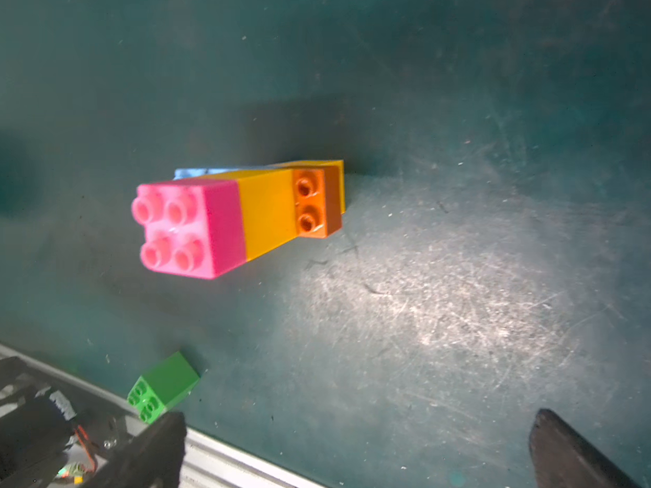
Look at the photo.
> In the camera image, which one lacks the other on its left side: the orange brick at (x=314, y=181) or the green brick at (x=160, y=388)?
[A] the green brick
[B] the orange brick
[A] the green brick
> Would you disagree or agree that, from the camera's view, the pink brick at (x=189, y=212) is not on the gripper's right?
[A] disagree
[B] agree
[B] agree
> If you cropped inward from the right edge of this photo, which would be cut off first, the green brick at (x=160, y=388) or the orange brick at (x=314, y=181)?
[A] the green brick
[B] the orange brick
[B] the orange brick
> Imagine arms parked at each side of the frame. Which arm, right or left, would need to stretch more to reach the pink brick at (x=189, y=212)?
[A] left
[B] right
[B] right
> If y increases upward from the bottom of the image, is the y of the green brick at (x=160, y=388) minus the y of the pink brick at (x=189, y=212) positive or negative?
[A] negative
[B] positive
[A] negative
